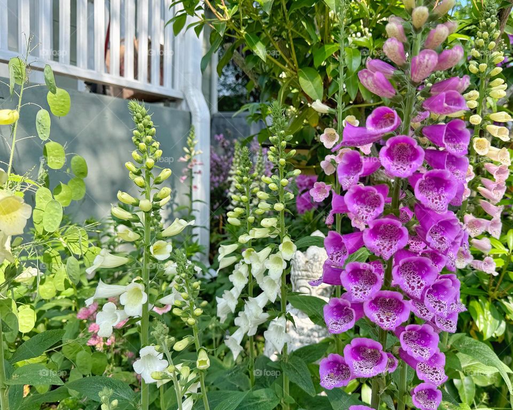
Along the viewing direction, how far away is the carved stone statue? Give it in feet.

5.4 feet

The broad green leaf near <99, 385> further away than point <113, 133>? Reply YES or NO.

NO

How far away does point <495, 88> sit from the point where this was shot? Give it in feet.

3.7 feet

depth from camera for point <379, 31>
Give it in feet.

4.7 feet

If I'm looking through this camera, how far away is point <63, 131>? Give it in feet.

6.6 feet

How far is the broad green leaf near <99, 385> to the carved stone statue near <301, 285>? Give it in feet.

2.8 feet

